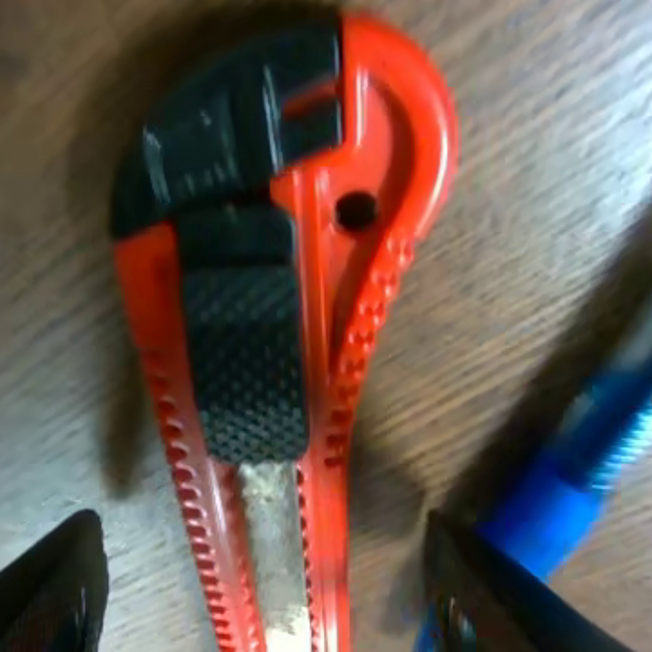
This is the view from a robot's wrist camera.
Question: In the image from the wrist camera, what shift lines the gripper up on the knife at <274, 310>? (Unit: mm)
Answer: Right 1 mm, then up 46 mm.

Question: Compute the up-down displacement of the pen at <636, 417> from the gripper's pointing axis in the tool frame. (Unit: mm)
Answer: Up 26 mm.

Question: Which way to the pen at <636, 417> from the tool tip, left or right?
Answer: Right.

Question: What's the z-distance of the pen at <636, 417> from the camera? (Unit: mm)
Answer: ~80 mm.

